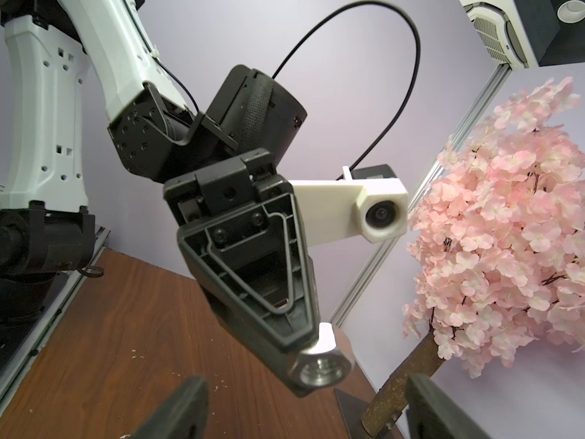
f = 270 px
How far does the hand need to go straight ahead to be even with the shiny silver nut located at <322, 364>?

The shiny silver nut located at <322, 364> is 2.0 cm ahead.

